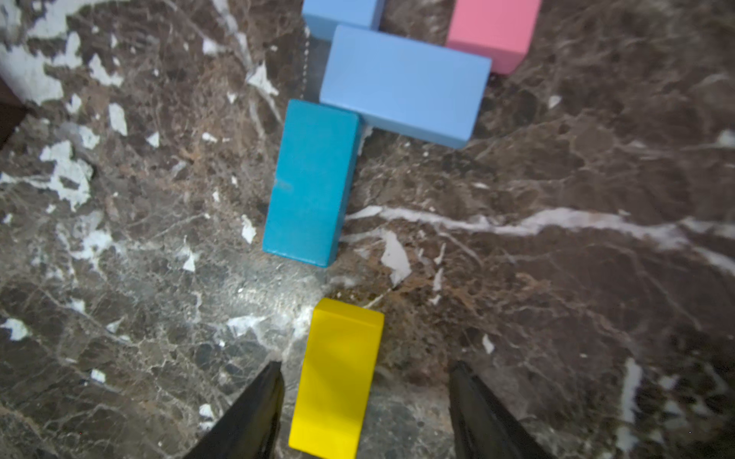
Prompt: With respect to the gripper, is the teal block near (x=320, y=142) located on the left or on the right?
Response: left

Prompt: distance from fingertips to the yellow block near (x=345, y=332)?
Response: 1.9 cm

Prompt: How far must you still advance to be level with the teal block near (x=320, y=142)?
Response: 4.5 cm

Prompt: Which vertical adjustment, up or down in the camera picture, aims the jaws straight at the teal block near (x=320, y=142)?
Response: up

